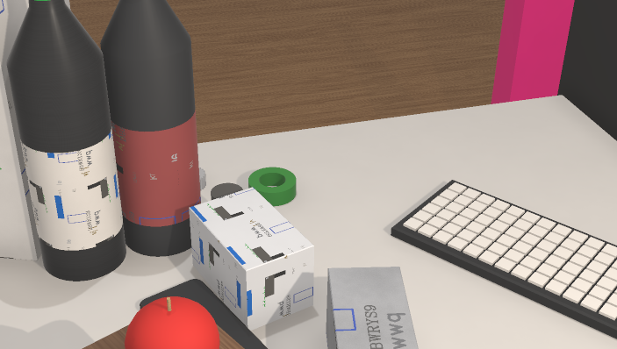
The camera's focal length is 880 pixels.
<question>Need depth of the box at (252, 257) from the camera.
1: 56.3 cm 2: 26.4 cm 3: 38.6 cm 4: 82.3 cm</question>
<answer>4</answer>
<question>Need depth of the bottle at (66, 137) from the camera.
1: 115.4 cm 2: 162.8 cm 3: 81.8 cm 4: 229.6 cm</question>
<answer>3</answer>
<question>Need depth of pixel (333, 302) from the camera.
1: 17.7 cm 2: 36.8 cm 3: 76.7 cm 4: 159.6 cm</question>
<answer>3</answer>
